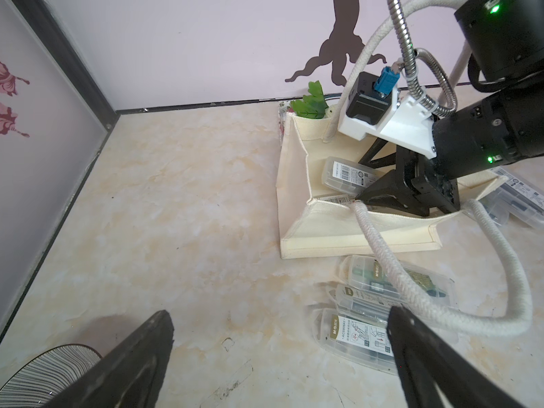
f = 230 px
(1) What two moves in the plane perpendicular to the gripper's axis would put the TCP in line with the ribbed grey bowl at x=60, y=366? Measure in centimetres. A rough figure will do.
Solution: Left 22 centimetres and down 16 centimetres.
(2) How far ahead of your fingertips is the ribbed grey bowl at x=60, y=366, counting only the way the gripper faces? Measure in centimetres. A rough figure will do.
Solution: About 7 centimetres.
